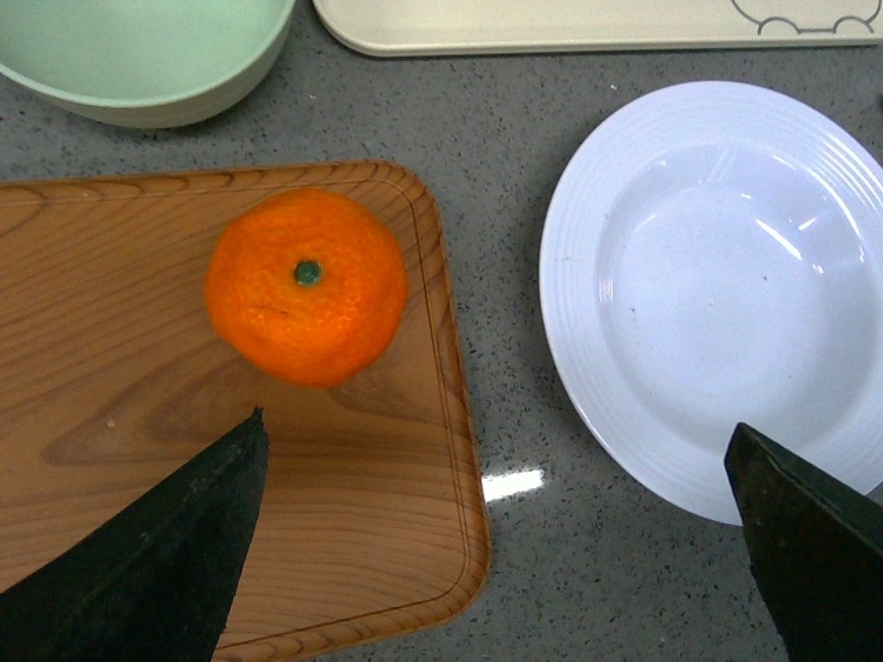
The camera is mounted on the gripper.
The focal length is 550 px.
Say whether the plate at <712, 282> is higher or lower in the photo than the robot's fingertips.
higher

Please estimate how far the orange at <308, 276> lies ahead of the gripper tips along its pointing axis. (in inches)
3.4in

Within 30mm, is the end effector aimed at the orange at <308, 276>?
no

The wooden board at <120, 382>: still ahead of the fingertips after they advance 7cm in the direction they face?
yes

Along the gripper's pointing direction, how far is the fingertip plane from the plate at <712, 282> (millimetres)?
187mm

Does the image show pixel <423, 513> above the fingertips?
no

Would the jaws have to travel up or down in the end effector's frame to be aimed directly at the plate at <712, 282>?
down

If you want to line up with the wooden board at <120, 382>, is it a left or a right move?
left

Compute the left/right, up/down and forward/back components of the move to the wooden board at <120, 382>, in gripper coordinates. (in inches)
5.7in left, 2.5in down, 4.3in forward

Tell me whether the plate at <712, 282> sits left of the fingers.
no

